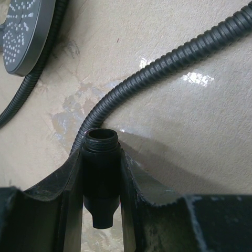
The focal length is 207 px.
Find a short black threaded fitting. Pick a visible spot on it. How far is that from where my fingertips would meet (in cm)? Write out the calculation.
Where the fingertips would meet: pixel (102, 154), depth ≈ 14.9 cm
Short black threaded fitting: pixel (101, 180), depth ≈ 12.4 cm
Ahead = object depth - fingertip depth = 12.4 - 14.9 = -2.5 cm
Right of the fingertips ≈ 0.0 cm
Down from the fingertips ≈ 1.3 cm
Total distance = √(ahead² + right² + down²) = √((-2.5)² + 0.0² + 1.3²) = 2.8 cm
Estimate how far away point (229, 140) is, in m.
0.120
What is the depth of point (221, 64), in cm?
12.1
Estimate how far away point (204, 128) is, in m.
0.129
